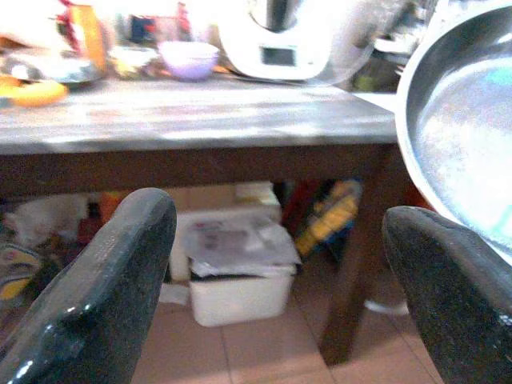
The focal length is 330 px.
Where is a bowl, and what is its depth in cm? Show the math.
Pixel: (200, 54)
Edge pixels: (164, 60), (216, 61)
Apparent size = sqrt((216 - 164)**2 + (61 - 60)**2) = 52 px
True size ~ 12.4 cm
Distance from the camera = focal length * true size / apparent size = 330 * 12.4 / 52 = 78.7 cm
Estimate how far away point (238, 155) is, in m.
0.497
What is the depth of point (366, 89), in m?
1.114
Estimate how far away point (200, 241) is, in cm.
96.0
